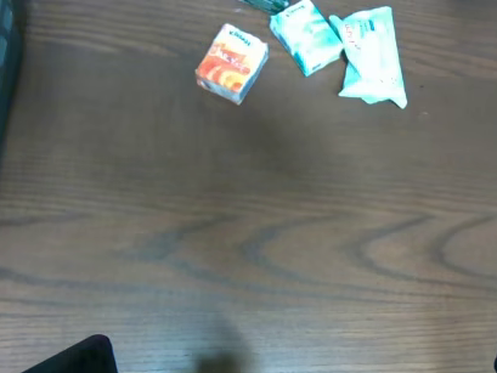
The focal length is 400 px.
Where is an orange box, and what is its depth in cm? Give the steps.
Pixel: (238, 54)
Endpoints: (214, 93), (249, 34)
Apparent size = sqrt((249 - 214)^2 + (93 - 34)^2) = 69 px
Real size ≈ 7.6 cm
Depth = focal length * real size / apparent size = 400 * 7.6 / 69 = 44.1 cm
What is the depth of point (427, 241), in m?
0.445
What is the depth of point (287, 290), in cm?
40.6
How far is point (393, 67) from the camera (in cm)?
45.1
